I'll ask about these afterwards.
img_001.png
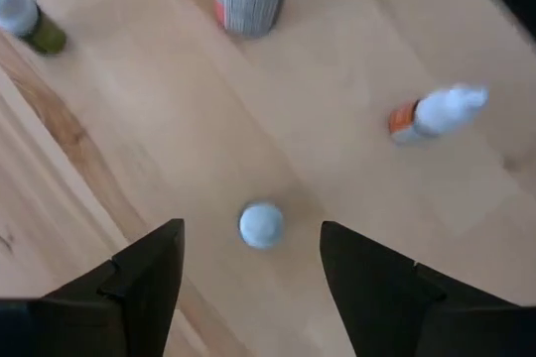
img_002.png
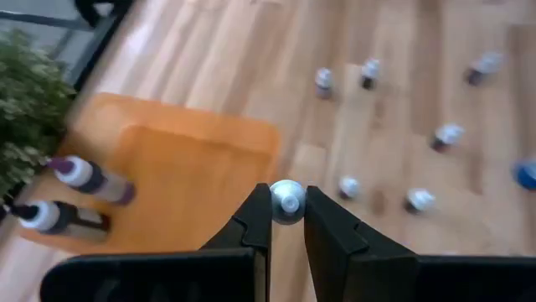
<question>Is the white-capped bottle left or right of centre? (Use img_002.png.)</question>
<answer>left</answer>
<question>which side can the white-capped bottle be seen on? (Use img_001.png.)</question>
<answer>right</answer>
